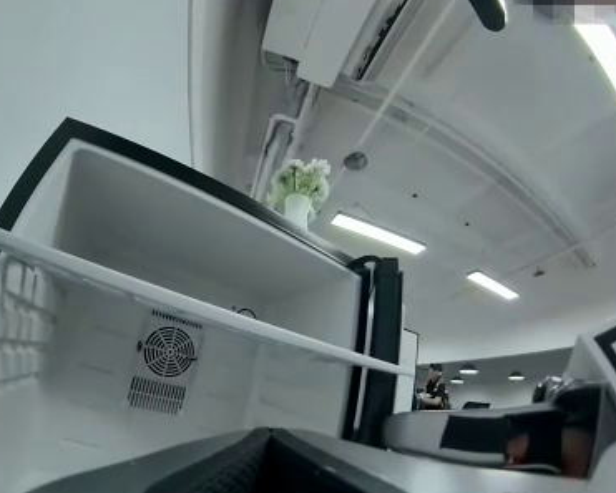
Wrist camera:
How far into the scene is the spot at (331, 93), counting from the camera (cm)? Reply in plain English. The depth is 243.9 centimetres.
What is the distance between the camera and the spot at (460, 190) (cm)? Reply in plain English. Depth: 330.0 centimetres.
How far into the scene is the spot at (229, 244), counting from the camera (cm)? Reply in plain English. The spot at (229, 244) sits about 30.2 centimetres away.
